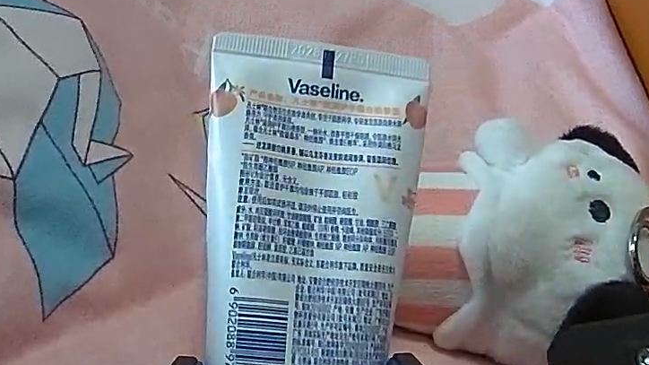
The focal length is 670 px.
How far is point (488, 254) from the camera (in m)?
0.189
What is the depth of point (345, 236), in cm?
14.1
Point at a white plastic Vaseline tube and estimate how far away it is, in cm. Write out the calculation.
Pixel: (307, 267)
Edge pixels: (206, 261), (400, 281)
Apparent size = √((400 − 206)² + (281 − 261)²) = 195 px
True size ≈ 4.2 cm
Depth = focal length × true size ÷ apparent size = 670 × 4.2 ÷ 195 = 14.4 cm
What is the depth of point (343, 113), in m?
0.135
